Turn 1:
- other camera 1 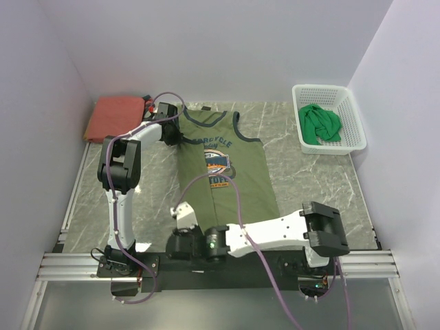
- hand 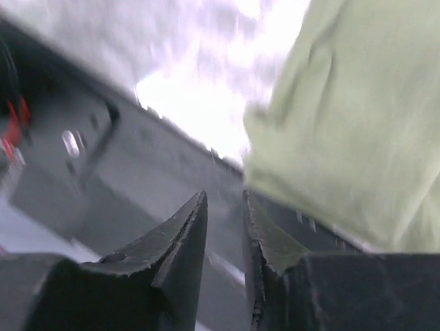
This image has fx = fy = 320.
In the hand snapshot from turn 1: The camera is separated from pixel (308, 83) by 20.7 cm.
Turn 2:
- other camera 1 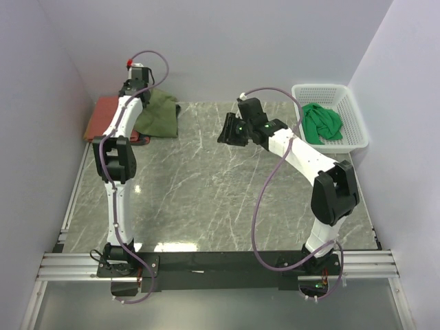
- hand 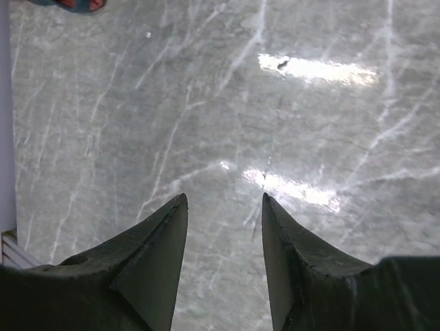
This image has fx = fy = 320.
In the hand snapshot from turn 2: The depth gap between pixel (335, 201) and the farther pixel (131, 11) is 10.0 cm.
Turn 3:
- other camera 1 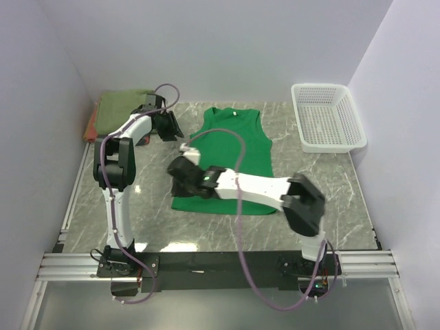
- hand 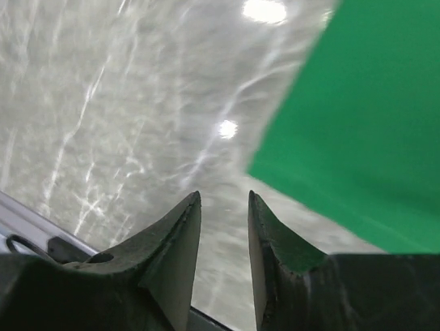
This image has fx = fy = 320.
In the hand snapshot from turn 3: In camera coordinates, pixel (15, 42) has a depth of 35.3 cm.
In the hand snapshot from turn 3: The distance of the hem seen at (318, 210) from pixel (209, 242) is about 10.6 cm.
